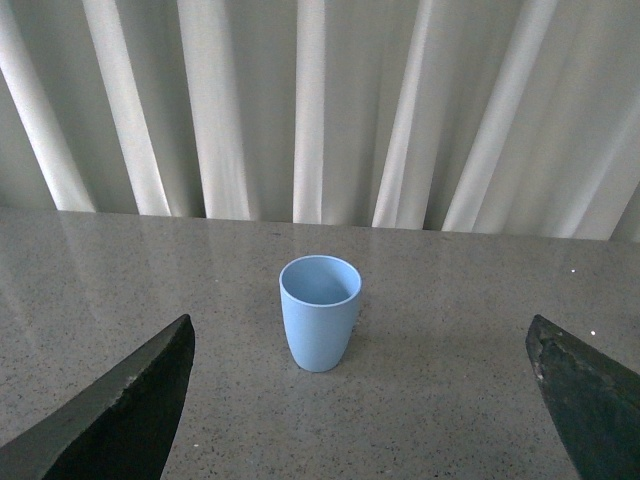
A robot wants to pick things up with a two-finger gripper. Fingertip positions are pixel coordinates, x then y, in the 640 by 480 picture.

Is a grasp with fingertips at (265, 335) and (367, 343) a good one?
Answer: No

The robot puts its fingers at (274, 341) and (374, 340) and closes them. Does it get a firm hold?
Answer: No

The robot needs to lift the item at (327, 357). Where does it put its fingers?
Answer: [[273, 300], [365, 303]]

